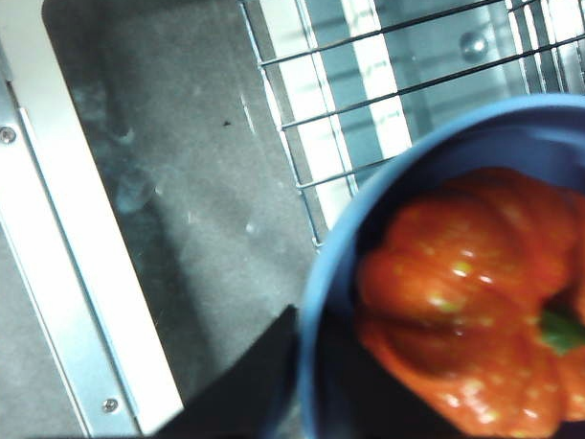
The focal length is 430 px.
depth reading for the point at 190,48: 21.8 cm
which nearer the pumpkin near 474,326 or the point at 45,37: the pumpkin near 474,326
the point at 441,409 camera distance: 10.6 cm
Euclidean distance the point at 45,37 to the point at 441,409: 21.3 cm
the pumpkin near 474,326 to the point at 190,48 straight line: 18.5 cm
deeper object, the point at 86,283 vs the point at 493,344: the point at 86,283
